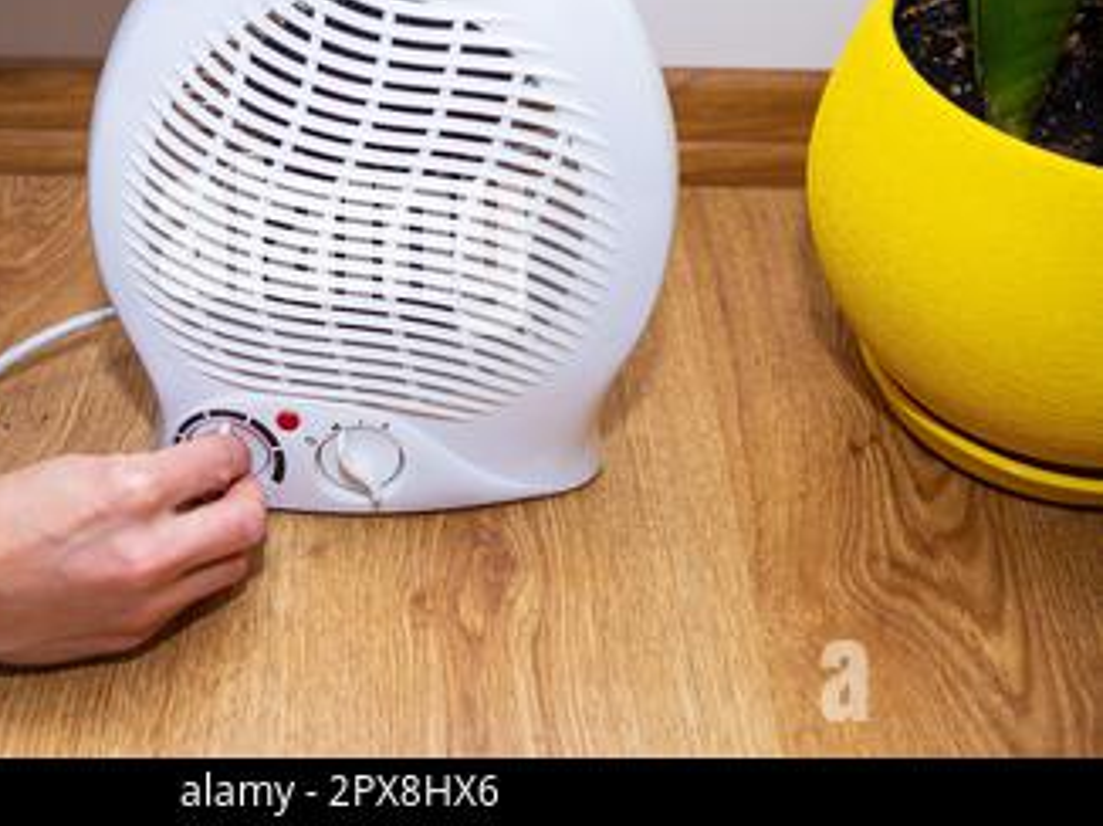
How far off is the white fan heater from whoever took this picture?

1.27 m

